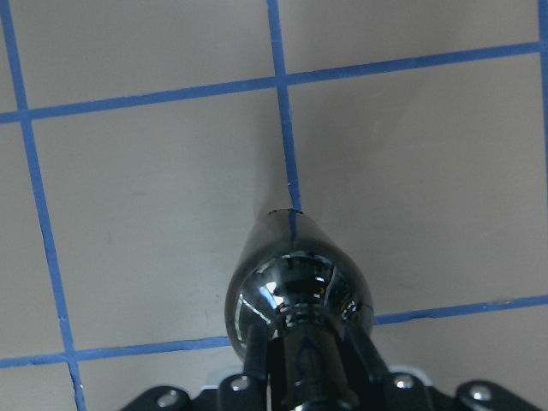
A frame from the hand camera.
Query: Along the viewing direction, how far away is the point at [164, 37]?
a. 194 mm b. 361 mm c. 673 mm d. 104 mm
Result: b.
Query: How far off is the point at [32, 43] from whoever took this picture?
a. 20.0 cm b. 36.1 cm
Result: b.
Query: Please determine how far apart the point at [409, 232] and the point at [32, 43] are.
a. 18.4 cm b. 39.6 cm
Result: b.
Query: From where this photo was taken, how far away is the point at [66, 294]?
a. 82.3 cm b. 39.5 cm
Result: b.
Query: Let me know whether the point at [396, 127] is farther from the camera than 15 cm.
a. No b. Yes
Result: b.
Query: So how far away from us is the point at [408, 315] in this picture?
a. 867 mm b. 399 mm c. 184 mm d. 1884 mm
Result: b.
